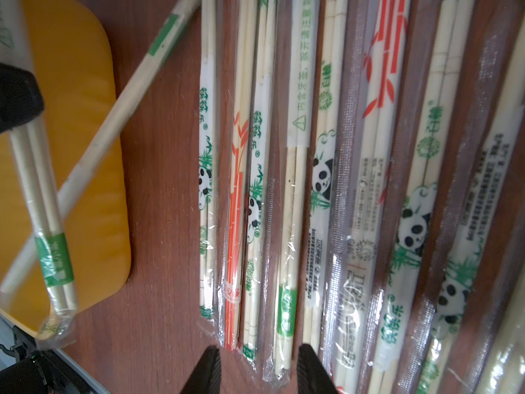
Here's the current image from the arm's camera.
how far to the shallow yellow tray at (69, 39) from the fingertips The shallow yellow tray at (69, 39) is 0.205m away.
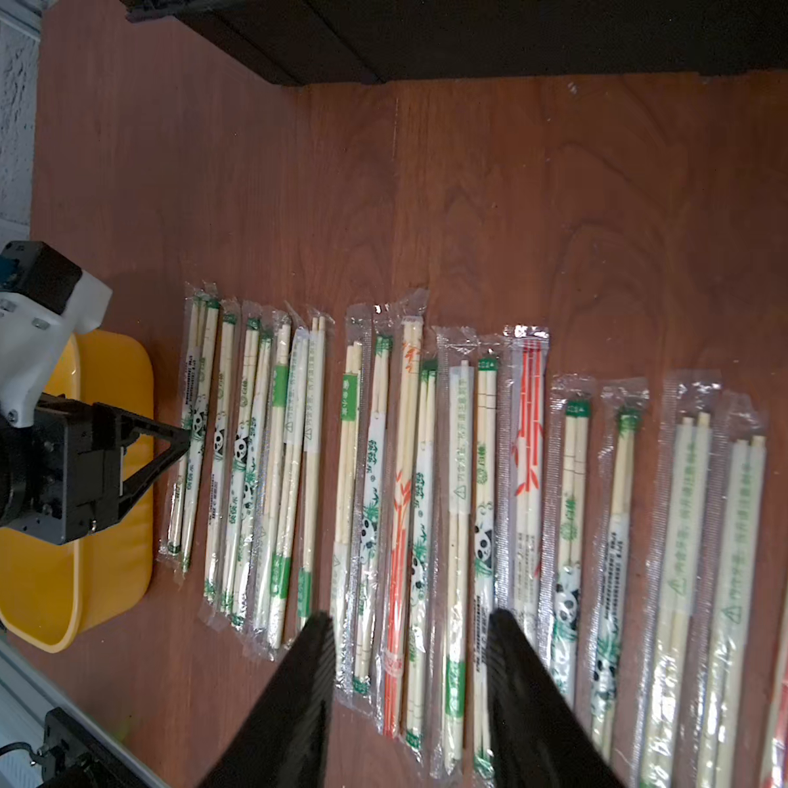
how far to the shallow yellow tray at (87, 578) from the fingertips The shallow yellow tray at (87, 578) is 0.332m away.
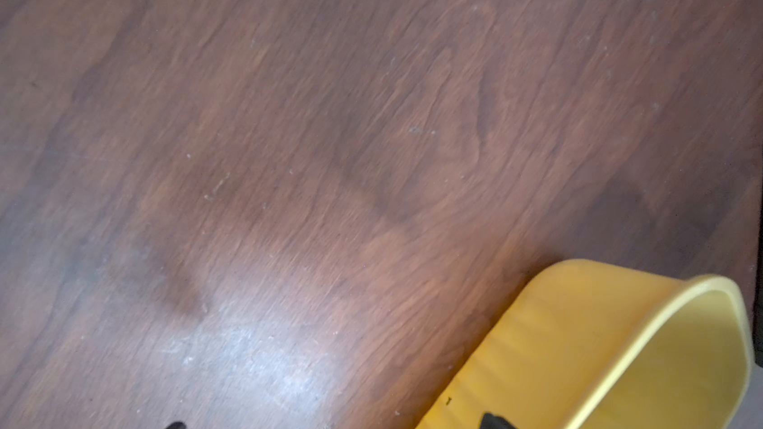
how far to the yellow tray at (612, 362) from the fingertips The yellow tray at (612, 362) is 0.126m away.
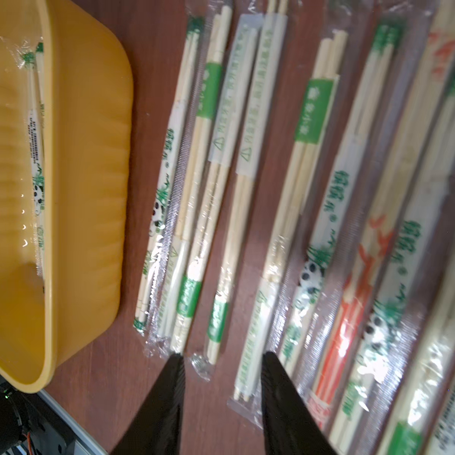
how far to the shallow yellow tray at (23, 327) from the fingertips The shallow yellow tray at (23, 327) is 0.225m away.
